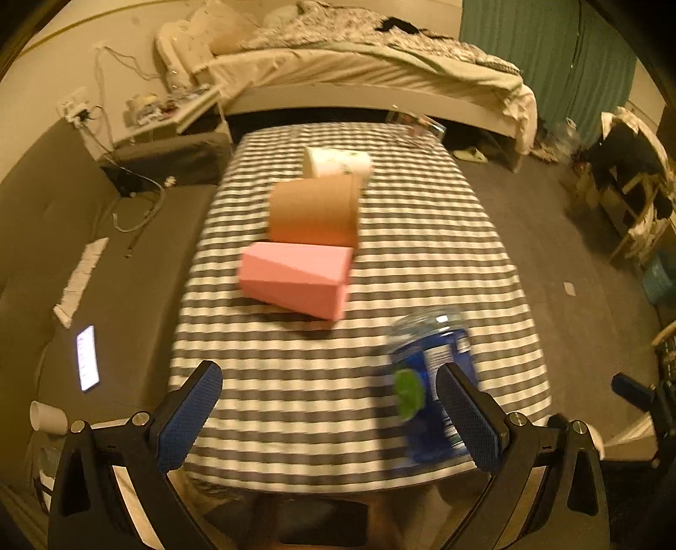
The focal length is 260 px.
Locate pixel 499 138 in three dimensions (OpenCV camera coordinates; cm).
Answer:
(120.7, -105.5, 129.9)

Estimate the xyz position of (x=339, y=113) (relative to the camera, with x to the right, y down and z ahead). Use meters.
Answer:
(0.075, -1.074, 1.328)

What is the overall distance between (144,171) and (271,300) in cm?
84.6

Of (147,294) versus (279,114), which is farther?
(279,114)

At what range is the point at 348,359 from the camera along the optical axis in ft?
0.741

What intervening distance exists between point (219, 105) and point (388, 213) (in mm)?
1297

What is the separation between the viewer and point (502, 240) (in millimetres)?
962

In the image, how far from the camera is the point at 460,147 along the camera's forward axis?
132.6 cm

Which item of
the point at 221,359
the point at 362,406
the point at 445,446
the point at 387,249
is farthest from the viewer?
the point at 387,249

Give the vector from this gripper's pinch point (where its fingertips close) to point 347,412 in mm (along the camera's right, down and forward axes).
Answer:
(17, 69, 71)

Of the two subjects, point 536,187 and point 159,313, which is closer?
point 159,313

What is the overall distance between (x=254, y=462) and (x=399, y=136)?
1.797 feet

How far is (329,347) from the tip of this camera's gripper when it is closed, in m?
0.103

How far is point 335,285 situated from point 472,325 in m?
0.154

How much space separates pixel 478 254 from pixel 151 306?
628mm

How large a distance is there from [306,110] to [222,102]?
0.525 metres

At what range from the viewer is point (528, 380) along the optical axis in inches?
7.85

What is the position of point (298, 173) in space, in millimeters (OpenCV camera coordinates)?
(-43, -174, 363)

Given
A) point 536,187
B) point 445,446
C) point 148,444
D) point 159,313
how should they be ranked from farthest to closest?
point 536,187
point 159,313
point 445,446
point 148,444

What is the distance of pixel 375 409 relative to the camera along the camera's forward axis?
0.661 feet

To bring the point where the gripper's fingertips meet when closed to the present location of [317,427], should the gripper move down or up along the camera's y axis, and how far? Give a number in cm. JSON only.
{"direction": "down", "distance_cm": 8.0}

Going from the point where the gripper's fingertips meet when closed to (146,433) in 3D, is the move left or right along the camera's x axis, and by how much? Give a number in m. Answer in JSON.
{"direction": "left", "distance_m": 0.056}

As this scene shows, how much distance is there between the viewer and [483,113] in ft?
3.254

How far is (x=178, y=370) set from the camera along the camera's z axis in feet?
0.713

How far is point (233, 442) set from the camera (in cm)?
18.6

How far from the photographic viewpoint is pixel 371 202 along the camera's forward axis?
0.327m

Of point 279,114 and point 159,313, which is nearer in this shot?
point 159,313
